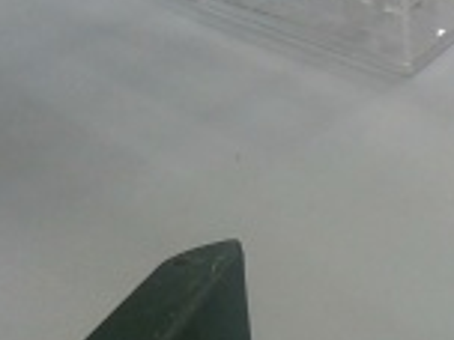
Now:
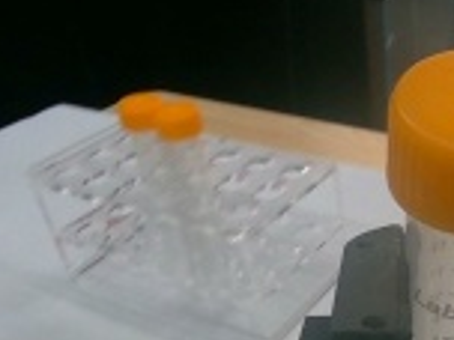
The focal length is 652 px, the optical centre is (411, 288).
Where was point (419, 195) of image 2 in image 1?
moved
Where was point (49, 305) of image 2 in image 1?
[168, 18]
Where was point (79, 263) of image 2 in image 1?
out of view
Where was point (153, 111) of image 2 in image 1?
out of view
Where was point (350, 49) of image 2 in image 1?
out of view
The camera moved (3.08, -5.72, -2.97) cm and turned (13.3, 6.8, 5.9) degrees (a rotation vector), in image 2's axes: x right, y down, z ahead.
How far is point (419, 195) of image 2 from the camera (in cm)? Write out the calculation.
Match in image 1: it moved, so can't triangulate
Estimated depth ≈ 6.4 cm
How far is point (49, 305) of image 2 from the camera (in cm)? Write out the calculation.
Match in image 1: (168, 18)
Lens distortion: small
Without the rotation = (168, 18) rotated by (-13.3, -6.8, -5.9) degrees = (75, 202)
Parallax in y = 202 - 305 = -103 px
Pixels from centre = 202 - 288 = -86 px
Depth = (focal length × move down - pixels from centre × move ahead) / parallax = (652 × (-5.72) - (-86) × (-2.97)) / (-103) = (-3729.44 - 255.42) / (-103) = -3984.86 / (-103) = 38.7 cm
